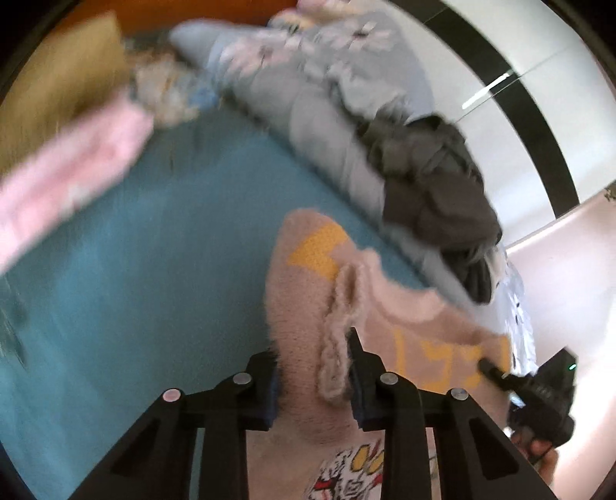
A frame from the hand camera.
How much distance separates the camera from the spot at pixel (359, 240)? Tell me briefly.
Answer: The camera is separated from the spot at pixel (359, 240) by 32.2 cm.
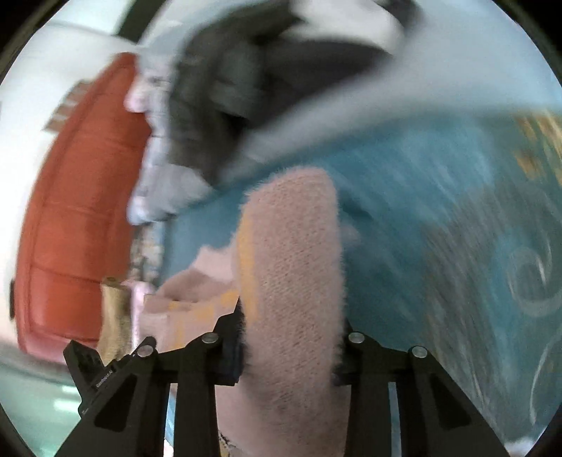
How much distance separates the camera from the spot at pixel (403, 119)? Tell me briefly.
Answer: The camera is separated from the spot at pixel (403, 119) by 14.7 cm.
